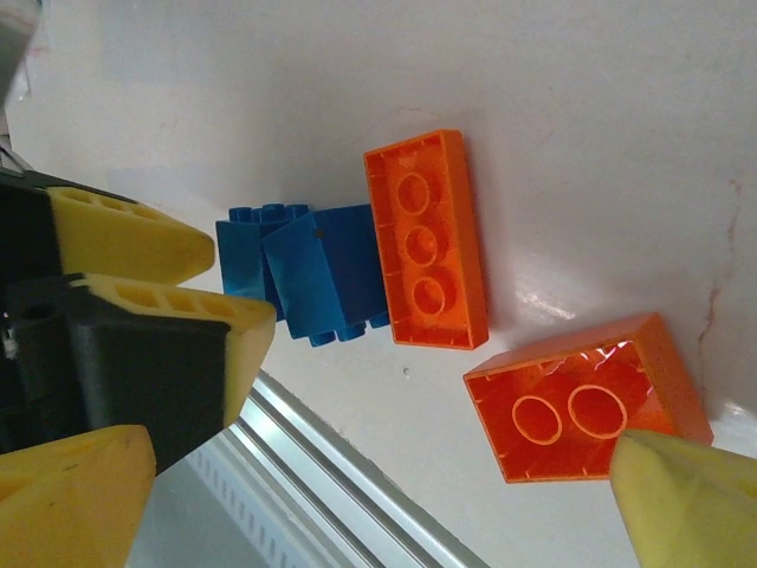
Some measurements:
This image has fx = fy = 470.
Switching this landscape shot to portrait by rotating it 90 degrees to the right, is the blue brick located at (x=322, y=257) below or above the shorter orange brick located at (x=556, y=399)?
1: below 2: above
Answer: 2
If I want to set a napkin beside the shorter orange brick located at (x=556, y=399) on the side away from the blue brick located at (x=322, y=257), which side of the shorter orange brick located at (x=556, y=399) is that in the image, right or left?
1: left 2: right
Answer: 2
